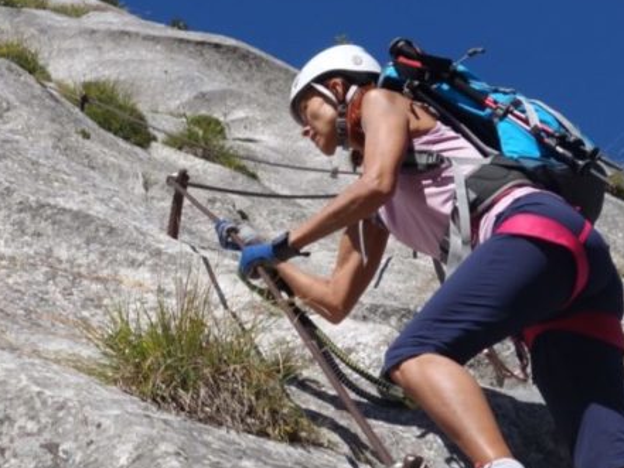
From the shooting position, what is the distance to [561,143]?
22.8 feet

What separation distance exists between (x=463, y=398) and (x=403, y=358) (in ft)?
1.15

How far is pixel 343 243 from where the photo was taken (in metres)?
7.77

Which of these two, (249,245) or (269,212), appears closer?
(249,245)

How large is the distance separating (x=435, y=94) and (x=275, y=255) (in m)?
1.22

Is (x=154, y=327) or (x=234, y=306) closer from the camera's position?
(x=154, y=327)

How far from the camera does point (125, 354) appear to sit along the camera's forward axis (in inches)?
269

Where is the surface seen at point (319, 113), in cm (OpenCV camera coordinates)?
(3, -61, 716)

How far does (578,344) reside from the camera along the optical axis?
6.80m

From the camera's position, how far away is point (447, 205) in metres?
6.84

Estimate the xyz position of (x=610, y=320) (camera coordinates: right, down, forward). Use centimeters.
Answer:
(141, 41, 681)

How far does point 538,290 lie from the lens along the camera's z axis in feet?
20.9

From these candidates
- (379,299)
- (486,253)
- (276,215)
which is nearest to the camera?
(486,253)

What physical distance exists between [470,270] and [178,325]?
147 cm

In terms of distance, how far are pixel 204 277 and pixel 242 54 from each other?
17.1 m

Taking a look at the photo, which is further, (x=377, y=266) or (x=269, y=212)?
(x=269, y=212)

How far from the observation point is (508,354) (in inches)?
408

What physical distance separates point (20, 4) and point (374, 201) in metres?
21.4

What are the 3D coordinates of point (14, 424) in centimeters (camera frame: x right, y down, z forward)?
(-128, 83, 602)

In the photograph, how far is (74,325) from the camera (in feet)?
26.2

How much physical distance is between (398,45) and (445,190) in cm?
77

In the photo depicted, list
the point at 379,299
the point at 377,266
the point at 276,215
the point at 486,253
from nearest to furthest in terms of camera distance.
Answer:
the point at 486,253 < the point at 377,266 < the point at 379,299 < the point at 276,215

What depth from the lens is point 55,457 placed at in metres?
5.89
